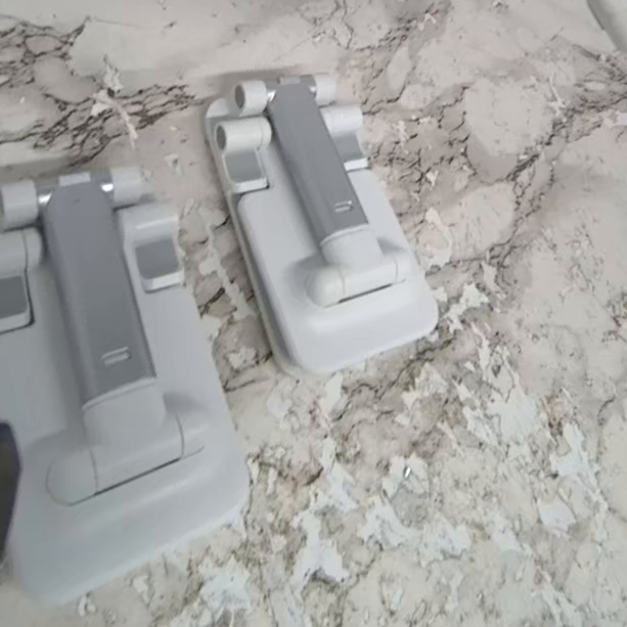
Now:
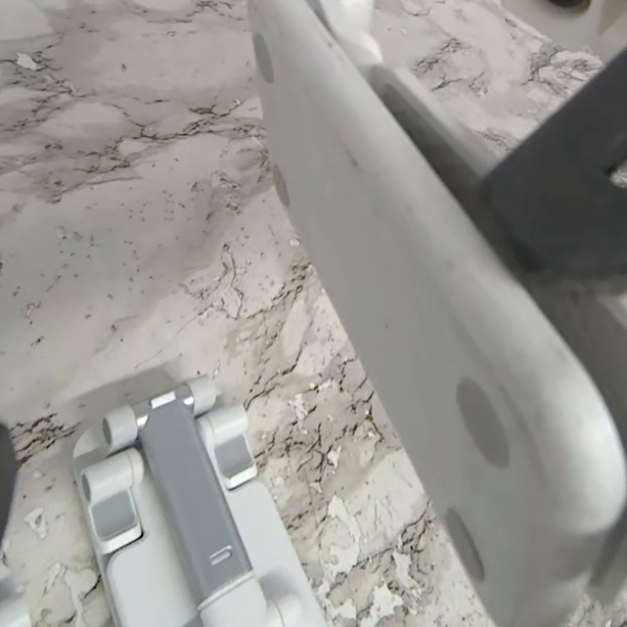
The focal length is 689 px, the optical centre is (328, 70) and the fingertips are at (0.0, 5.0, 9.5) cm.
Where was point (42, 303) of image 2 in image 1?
out of view
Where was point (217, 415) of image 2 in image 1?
[334, 110]
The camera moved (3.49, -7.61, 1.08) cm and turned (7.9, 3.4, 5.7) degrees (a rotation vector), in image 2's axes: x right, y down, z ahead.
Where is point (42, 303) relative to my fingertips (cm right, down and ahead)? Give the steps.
In image 1: out of view, so can't triangulate
Depth by eye: about 30.0 cm
Right of the camera: about -12.5 cm
Down from the camera: about 9.5 cm
Offset = (right, down, depth) - fingertips = (-12.5, 9.5, 30.0) - (0.0, 5.0, 9.5) = (-12.5, 4.5, 20.5) cm
Would closing now pinch that exact spot? no
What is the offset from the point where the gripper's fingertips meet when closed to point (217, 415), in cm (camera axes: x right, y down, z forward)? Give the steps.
In image 1: (334, 110)
Lens distortion: small, but non-square pixels can throw off triangulation
Depth by eye: about 28.2 cm
Right of the camera: about -4.5 cm
Down from the camera: about 13.2 cm
Offset = (right, down, depth) - fingertips = (-4.5, 13.2, 28.2) - (0.0, 5.0, 9.5) = (-4.5, 8.2, 18.7) cm
Would closing now pinch that exact spot? no
